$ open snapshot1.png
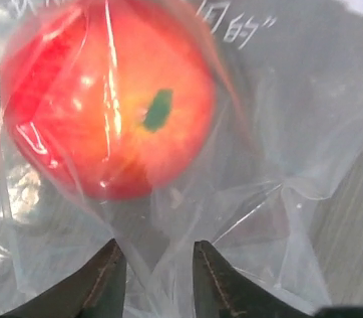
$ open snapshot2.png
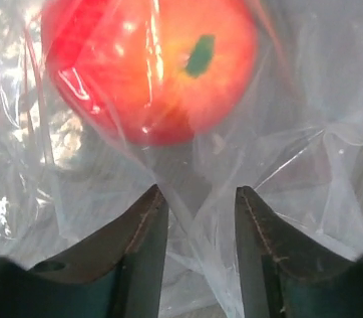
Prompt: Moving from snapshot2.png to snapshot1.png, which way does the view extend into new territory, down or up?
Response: up

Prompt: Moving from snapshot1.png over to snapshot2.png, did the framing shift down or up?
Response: down

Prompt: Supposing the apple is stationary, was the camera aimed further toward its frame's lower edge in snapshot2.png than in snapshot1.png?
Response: yes

